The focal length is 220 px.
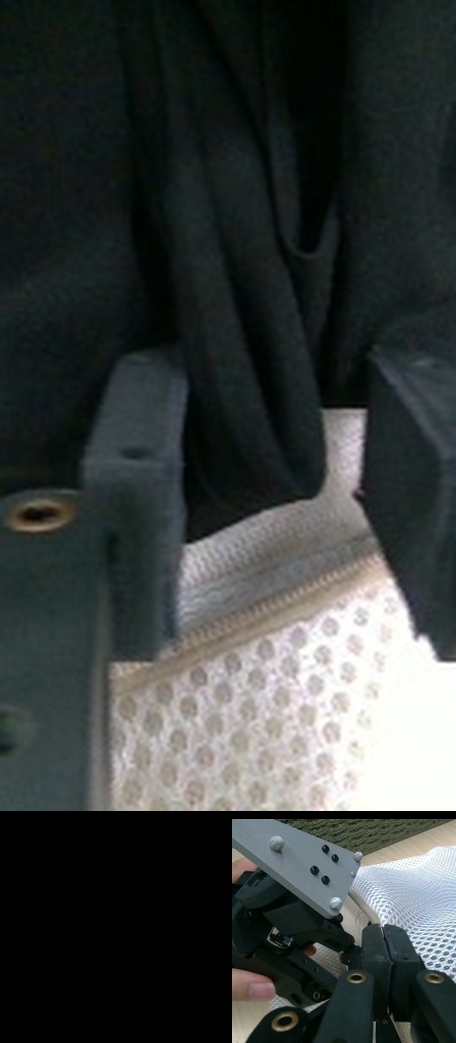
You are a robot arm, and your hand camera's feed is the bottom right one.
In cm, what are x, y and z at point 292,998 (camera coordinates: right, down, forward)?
(-3.4, 4.5, 15.3)

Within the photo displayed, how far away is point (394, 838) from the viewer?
34.3 centimetres

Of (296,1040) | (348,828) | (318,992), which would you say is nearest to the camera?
(296,1040)

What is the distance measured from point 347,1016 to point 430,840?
37.0 cm

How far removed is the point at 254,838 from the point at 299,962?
0.080m

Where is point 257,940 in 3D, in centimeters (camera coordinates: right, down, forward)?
(-4.9, 0.6, 13.2)

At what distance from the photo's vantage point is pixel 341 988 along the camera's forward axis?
0.220 feet

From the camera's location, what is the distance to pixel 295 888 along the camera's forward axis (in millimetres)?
96

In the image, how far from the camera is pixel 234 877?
0.504ft

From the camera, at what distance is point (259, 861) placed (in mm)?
90

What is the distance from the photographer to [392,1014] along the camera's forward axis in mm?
82

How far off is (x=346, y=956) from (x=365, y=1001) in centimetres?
14.0

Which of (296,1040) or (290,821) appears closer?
(296,1040)

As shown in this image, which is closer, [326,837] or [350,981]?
[350,981]

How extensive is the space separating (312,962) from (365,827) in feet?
0.746

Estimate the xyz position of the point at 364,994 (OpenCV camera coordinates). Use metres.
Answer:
(0.006, 0.018, 0.065)

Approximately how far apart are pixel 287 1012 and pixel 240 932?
0.081 meters

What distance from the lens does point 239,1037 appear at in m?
0.206

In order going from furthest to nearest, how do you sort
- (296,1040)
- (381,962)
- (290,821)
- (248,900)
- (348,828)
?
1. (348,828)
2. (290,821)
3. (248,900)
4. (381,962)
5. (296,1040)

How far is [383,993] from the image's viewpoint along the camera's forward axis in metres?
0.080

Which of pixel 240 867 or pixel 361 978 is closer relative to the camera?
pixel 361 978

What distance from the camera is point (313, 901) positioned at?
9.9 centimetres

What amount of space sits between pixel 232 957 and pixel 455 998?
0.391ft
